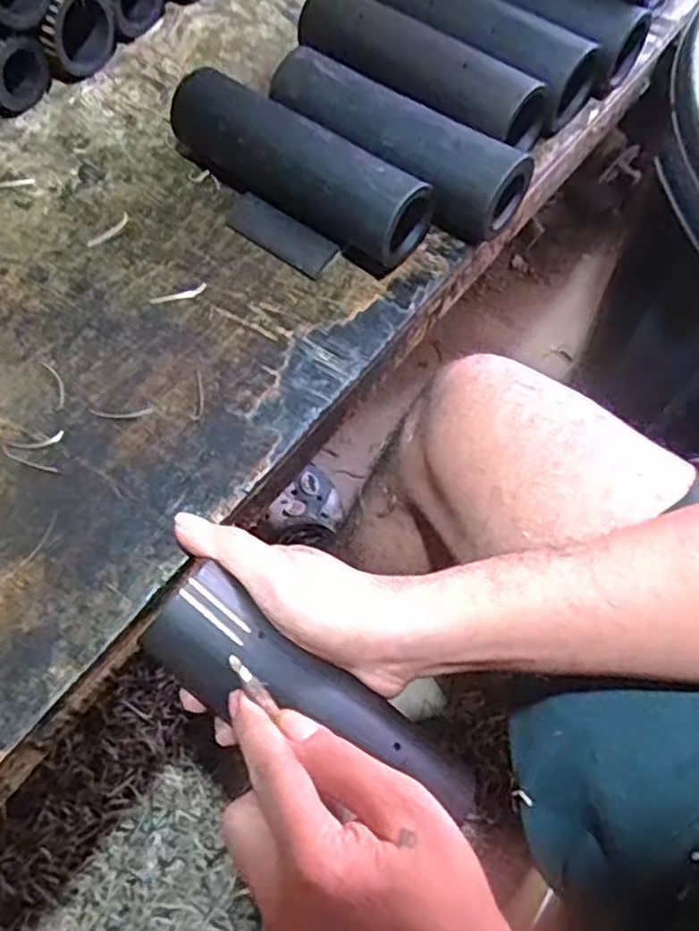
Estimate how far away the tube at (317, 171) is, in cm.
45.3
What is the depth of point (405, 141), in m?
0.433
